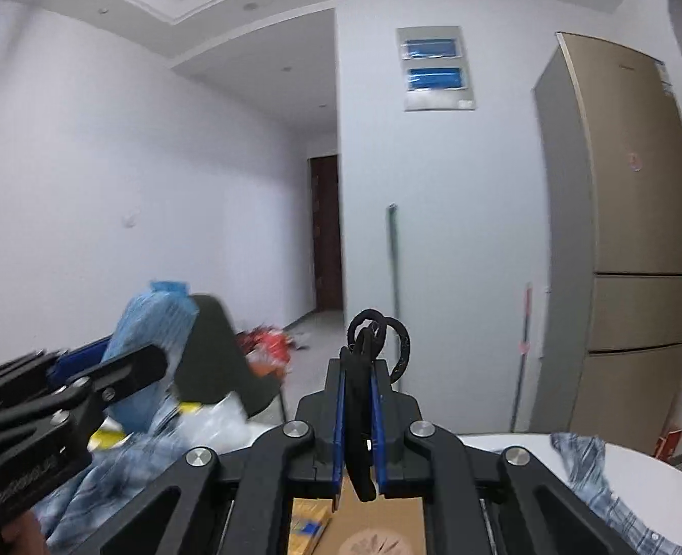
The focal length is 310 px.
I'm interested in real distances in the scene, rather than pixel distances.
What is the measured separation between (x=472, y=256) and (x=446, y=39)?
43.00 inches

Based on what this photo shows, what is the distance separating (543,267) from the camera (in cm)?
117.5

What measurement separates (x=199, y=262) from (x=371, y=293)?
4.817ft

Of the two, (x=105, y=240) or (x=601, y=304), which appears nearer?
(x=601, y=304)

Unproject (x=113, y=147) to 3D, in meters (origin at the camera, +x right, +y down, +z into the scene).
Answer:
(-1.333, -0.770, 1.358)

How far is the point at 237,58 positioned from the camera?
5.855 ft

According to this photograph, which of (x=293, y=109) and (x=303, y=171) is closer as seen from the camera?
(x=293, y=109)

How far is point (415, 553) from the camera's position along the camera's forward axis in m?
0.231

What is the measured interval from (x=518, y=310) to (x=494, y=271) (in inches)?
8.39

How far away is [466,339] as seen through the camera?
131.2 centimetres

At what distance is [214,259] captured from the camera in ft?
7.862

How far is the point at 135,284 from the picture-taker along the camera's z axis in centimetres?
161.9

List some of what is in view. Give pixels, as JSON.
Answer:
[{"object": "blue plaid cloth", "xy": [635, 531]}]

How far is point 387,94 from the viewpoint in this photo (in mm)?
1283

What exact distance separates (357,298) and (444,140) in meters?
0.826

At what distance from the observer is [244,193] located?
2785mm

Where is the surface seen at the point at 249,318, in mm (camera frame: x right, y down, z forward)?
(-872, 387, 2889)

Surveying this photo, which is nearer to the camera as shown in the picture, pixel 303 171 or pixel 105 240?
pixel 105 240
